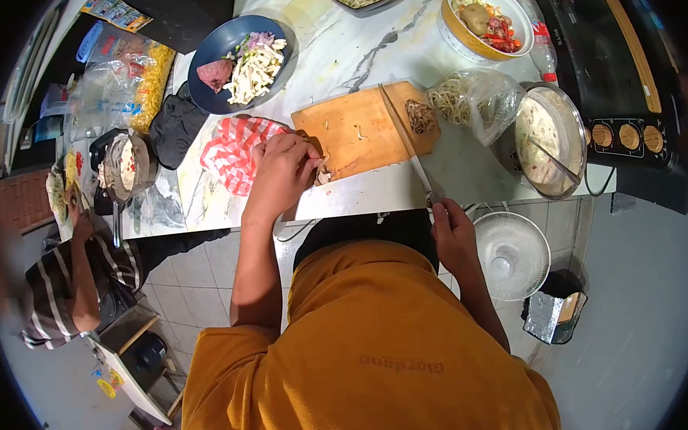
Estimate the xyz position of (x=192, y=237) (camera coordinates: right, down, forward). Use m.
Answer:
(-0.780, 0.112, 1.059)

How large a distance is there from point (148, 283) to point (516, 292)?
108.38 inches

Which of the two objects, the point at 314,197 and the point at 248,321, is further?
the point at 314,197

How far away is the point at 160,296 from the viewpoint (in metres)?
1.64

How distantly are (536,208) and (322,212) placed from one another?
8.624ft

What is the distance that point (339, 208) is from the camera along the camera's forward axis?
421 millimetres

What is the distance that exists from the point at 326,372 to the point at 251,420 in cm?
8.4

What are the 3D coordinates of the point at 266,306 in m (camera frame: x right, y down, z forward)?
(-0.122, 0.142, 0.342)

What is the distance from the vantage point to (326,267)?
415 mm

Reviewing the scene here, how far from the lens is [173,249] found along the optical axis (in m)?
0.92

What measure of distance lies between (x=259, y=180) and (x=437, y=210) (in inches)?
10.35

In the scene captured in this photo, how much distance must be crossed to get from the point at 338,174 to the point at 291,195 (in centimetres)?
10.0

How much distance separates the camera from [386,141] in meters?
0.38

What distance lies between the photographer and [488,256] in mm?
1023

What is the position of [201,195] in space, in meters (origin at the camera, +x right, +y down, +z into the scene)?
(-0.290, -0.042, 0.426)

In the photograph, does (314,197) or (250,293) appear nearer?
(250,293)

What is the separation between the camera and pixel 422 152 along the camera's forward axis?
381mm

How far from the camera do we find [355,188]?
0.41 m

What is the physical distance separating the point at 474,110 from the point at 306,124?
0.26m

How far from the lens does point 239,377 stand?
17.7 centimetres
